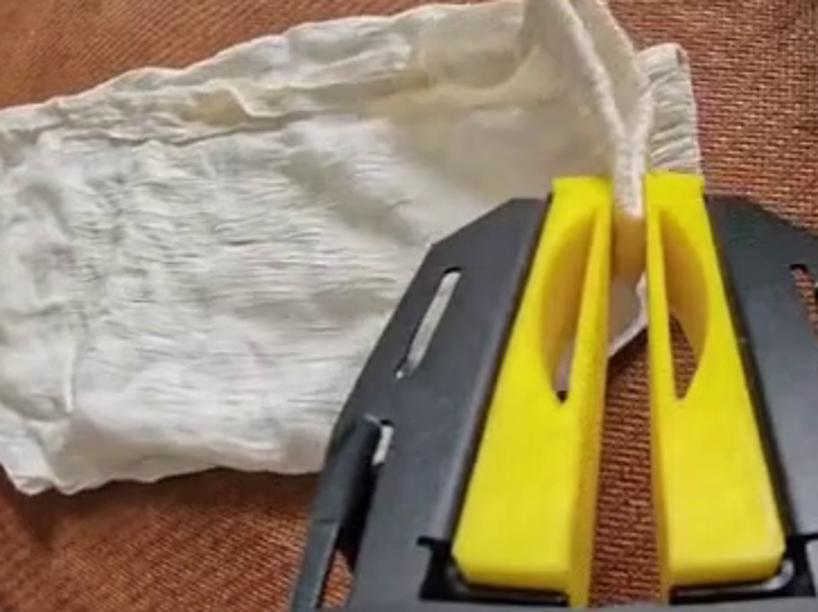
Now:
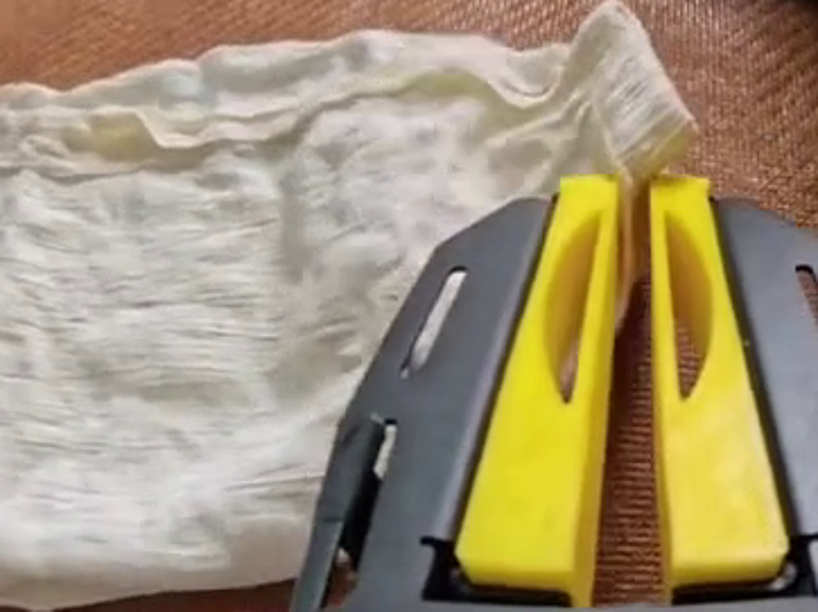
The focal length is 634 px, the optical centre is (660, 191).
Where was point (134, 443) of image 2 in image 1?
[225, 351]
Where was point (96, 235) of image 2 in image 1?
[204, 188]
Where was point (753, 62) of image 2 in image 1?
out of view
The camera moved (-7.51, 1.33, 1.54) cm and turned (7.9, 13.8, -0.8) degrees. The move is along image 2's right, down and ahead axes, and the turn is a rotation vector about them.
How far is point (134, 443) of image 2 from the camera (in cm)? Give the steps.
In image 1: (225, 351)
Lens distortion: too large to triangulate
Depth by eye: about 19.3 cm
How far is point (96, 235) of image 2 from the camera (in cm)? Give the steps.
In image 1: (204, 188)
Lens distortion: too large to triangulate
Depth by eye: about 23.2 cm
